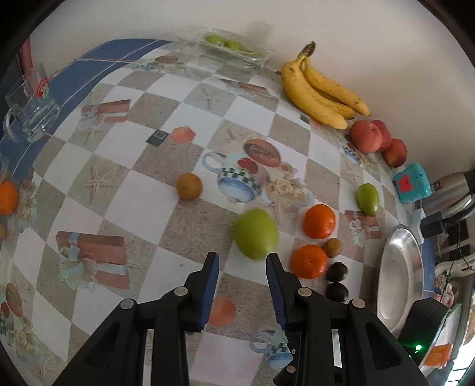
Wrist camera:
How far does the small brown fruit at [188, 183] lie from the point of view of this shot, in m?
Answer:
Around 0.166 metres.
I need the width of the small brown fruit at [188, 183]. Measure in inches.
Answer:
Approximately 1.0 inches.
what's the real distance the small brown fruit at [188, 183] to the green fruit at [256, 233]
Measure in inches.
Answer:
About 3.1 inches apart.
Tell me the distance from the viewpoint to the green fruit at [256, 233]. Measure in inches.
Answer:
Estimated at 6.2 inches.
